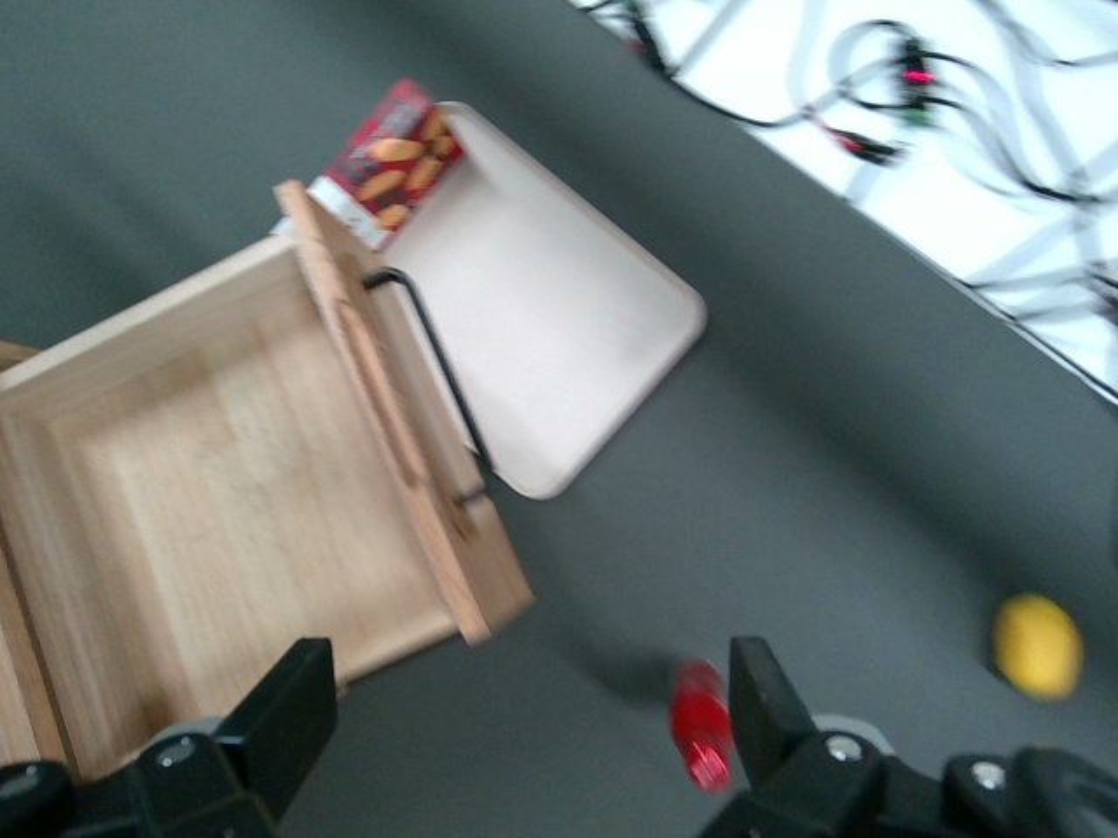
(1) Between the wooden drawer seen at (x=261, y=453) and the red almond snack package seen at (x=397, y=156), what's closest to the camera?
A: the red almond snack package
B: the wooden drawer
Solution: B
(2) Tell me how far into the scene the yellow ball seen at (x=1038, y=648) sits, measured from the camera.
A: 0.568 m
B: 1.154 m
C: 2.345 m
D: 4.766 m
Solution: A
